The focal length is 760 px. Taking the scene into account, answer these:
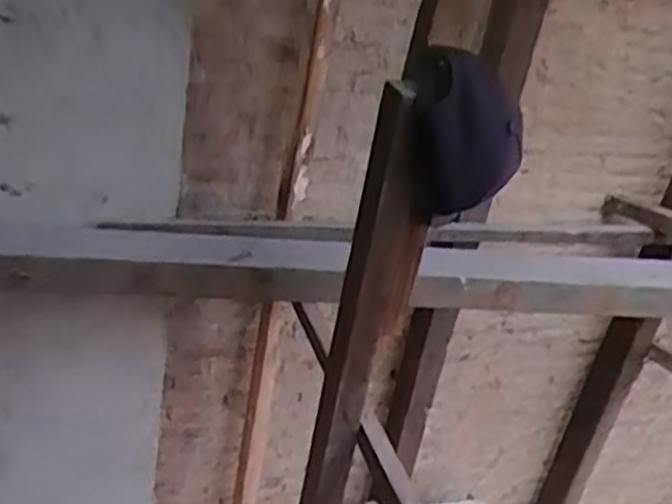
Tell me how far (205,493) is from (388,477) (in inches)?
52.33

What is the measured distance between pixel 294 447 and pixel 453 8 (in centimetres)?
158.9

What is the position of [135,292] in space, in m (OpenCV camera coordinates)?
(-0.397, 0.080, 1.489)

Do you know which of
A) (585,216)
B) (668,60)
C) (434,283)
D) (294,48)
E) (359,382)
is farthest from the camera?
(585,216)

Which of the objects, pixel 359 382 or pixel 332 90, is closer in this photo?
pixel 359 382

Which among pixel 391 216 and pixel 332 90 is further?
pixel 332 90

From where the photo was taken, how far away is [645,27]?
184.8cm

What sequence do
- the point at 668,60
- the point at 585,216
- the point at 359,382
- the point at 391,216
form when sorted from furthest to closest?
the point at 585,216
the point at 668,60
the point at 359,382
the point at 391,216

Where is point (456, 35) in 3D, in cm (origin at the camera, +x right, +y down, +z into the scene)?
(15.1, -27.1, 95.6)

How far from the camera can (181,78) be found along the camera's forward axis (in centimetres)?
149.5

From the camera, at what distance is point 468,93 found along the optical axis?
0.87 metres

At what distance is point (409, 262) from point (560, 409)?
168.4cm

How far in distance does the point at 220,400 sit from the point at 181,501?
1.370 ft

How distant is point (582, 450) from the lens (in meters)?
2.54

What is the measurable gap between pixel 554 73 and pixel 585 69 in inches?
3.61

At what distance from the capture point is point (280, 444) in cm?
220.5

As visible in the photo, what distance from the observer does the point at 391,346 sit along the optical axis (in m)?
2.05

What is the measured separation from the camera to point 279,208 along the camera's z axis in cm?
169.5

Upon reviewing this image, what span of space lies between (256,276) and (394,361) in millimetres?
743

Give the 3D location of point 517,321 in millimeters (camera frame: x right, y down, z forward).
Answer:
(536, 206, 2266)

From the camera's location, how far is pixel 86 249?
4.677ft

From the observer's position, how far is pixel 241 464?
2228mm
